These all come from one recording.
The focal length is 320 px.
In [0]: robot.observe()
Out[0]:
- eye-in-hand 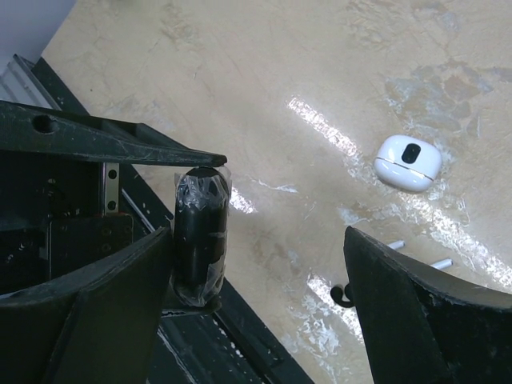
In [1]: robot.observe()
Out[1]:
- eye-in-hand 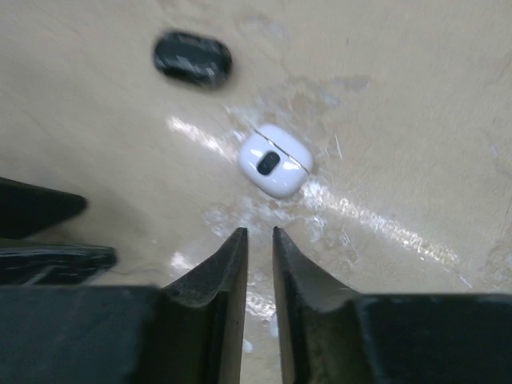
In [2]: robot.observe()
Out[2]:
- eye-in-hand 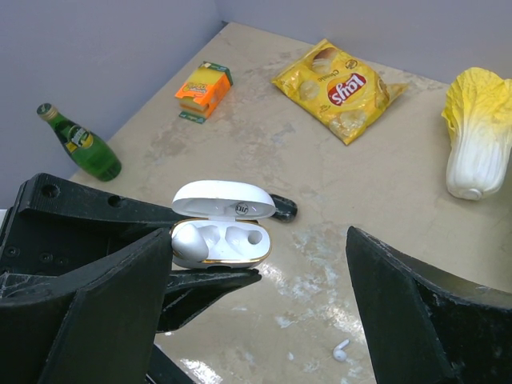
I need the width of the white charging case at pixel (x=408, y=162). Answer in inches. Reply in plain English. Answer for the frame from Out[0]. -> Close to 2.1 inches.
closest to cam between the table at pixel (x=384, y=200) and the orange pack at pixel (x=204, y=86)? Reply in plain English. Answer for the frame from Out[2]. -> The table, I think.
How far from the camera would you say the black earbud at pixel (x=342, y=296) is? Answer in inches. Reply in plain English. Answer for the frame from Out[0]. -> 11.8 inches, roughly.
